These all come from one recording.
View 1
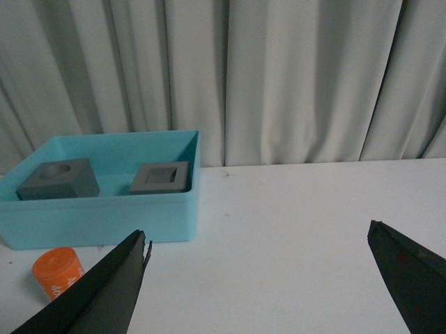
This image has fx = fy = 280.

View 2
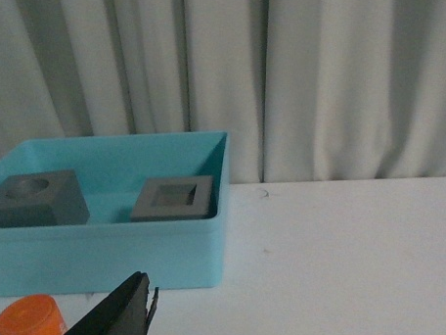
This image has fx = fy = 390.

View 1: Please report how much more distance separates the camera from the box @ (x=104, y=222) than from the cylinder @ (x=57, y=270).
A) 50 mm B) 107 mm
B
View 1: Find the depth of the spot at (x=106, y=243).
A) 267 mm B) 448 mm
B
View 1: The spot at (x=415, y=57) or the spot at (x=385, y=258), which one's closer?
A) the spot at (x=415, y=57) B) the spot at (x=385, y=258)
B
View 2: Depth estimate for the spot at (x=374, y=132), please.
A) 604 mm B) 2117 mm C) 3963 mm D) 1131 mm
A
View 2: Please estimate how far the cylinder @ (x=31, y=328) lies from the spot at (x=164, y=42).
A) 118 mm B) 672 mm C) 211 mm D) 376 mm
D
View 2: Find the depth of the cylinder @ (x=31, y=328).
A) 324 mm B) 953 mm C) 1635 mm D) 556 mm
A
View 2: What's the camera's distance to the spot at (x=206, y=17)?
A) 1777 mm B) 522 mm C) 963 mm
B
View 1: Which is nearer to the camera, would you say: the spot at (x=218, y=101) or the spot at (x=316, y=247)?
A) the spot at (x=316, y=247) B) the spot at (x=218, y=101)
A
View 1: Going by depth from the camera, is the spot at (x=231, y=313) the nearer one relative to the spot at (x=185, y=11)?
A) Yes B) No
A
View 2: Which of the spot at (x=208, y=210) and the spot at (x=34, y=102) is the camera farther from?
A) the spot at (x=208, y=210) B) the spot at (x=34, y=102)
B
